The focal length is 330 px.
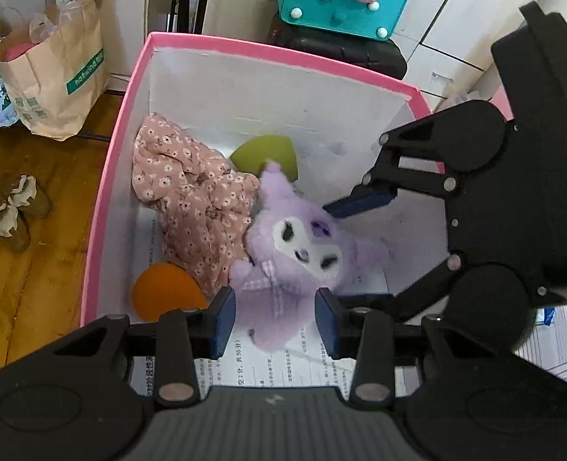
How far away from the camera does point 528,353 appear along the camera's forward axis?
28.9cm

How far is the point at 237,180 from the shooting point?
22.4 centimetres

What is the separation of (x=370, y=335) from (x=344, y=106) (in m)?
0.20

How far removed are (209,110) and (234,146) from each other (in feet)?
0.14

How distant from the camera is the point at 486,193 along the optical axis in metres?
0.13

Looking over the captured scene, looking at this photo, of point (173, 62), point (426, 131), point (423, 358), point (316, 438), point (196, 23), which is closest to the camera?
point (316, 438)

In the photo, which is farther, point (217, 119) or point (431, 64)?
point (431, 64)

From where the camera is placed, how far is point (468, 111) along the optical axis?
143mm

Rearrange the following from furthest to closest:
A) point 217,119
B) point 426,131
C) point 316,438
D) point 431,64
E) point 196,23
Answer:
1. point 431,64
2. point 196,23
3. point 217,119
4. point 426,131
5. point 316,438

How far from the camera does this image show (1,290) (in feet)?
2.23

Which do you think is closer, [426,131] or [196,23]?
[426,131]

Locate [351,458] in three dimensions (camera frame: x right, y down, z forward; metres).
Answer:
(0.011, 0.035, 0.042)

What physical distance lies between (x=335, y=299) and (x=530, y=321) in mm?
85

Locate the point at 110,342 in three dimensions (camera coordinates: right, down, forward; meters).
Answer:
(-0.047, 0.031, 0.079)

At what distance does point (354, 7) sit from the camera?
2.074 feet

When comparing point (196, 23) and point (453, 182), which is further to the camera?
point (196, 23)

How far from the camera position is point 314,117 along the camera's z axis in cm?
25.2

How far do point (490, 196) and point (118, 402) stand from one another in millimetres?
154

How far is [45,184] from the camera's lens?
0.85 metres

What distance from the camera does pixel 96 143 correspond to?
972 mm

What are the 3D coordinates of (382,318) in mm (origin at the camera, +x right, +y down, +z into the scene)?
(32, 29, 104)

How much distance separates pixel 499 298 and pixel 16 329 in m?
1.00

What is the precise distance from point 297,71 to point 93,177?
93.2 centimetres
